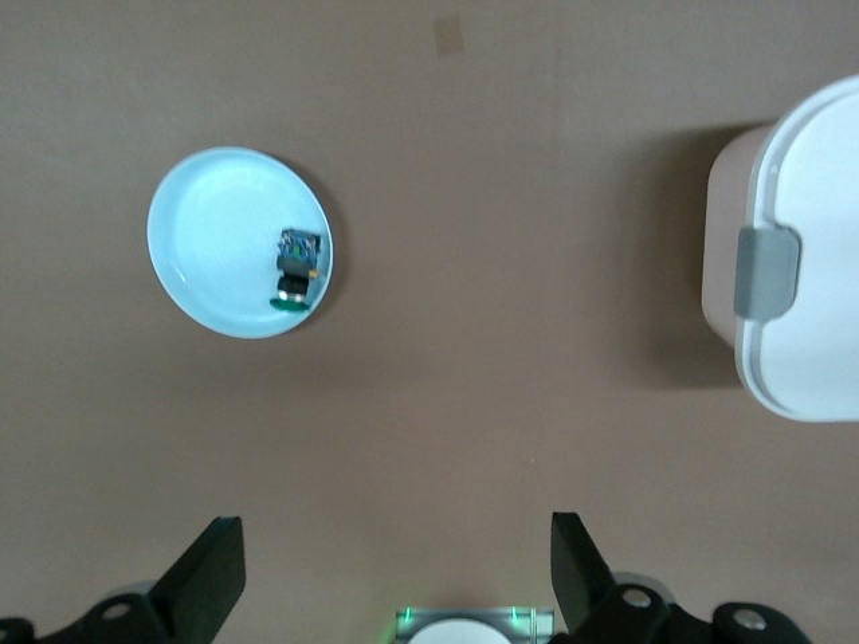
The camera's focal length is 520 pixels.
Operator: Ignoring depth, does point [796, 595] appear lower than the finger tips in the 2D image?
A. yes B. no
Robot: A. yes
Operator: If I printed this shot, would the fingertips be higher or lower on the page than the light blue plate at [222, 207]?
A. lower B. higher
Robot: A. lower
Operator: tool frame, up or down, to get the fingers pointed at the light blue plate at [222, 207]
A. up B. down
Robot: A. up
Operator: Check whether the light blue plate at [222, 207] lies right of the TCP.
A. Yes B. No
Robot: B. No
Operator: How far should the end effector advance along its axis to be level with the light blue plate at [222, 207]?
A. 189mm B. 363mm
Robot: B. 363mm
